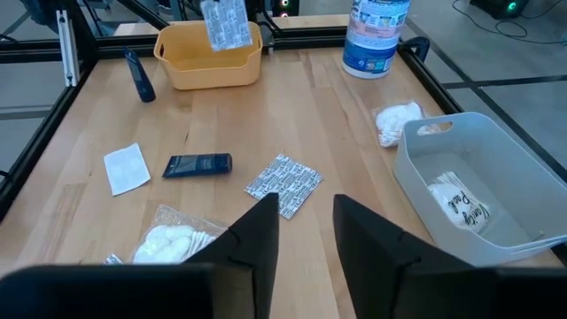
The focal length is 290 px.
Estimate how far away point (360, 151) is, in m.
0.48
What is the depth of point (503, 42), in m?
2.59
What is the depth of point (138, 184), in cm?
42.5
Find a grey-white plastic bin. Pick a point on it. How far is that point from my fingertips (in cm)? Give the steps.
Where the fingertips would meet: pixel (310, 207), depth ≈ 10.9 cm
Grey-white plastic bin: pixel (473, 150), depth ≈ 44.2 cm
Forward = object depth − fingertip depth = 44.2 − 10.9 = 33.3 cm
Right of the fingertips ≈ 28.5 cm
Down from the fingertips ≈ -3.1 cm
Distance = √(forward² + right² + down²) = √(33.3² + 28.5² + (-3.1)²) = 43.9 cm
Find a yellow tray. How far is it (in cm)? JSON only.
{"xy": [217, 69], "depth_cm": 54.9}
